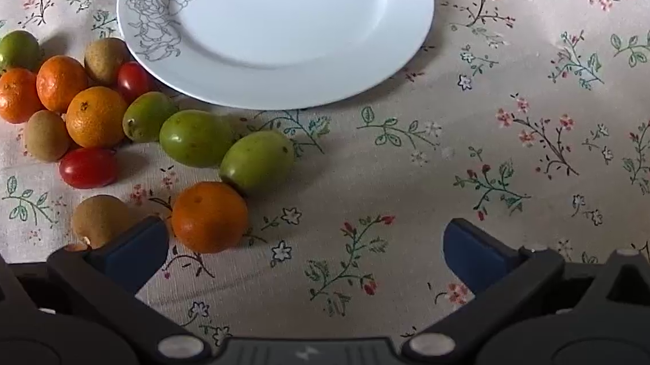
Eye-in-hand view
Which side of the image centre is crowded by the oval green fruit at [195, 137], left or right? Return JSON. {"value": "left"}
If you pull the oval green fruit at [195, 137] toward the centre of the photo, on which side of it are you, right or left? Return JSON. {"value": "right"}
In a right-to-left scan of the image, is the orange at [211, 212] met before or after the midpoint? Return JSON. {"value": "after"}
